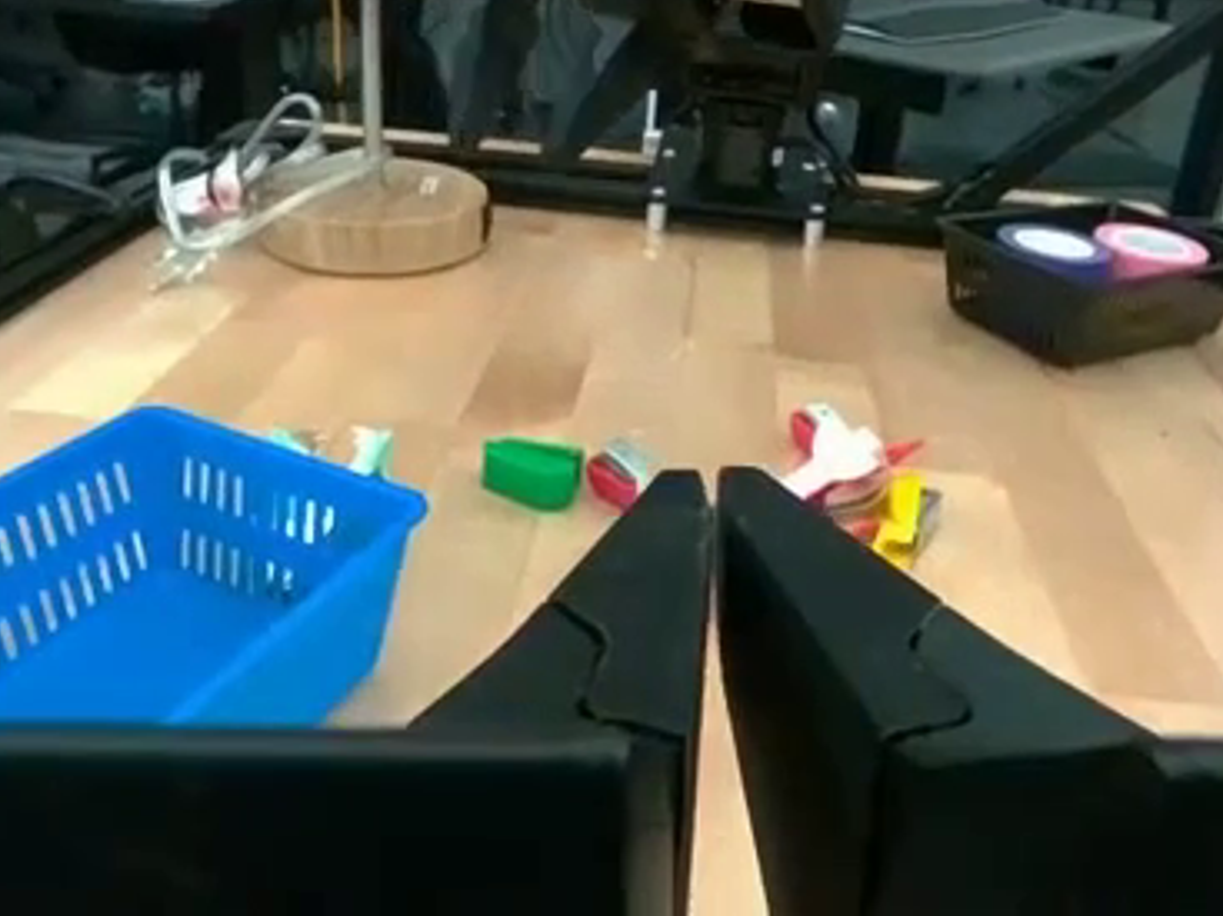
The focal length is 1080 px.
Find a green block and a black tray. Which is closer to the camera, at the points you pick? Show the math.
Green block: at (531, 467), depth ≈ 42.1 cm
Black tray: at (1084, 321), depth ≈ 56.9 cm
Comparison: 42.1 < 56.9
Closer to the camera: green block
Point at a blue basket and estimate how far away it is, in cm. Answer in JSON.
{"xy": [151, 584], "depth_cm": 35.2}
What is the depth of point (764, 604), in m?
0.082
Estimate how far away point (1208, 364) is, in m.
0.609
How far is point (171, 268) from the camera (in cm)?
60.5
